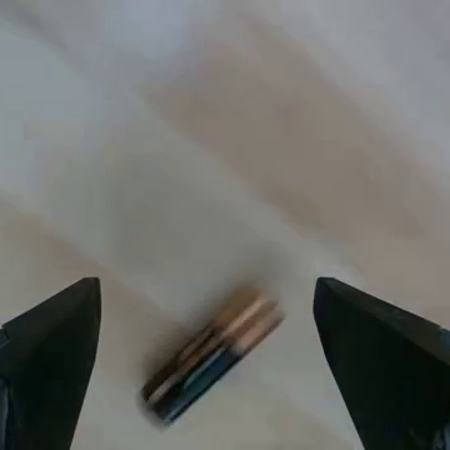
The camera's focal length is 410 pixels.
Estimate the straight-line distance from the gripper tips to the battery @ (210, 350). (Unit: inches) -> 0.8
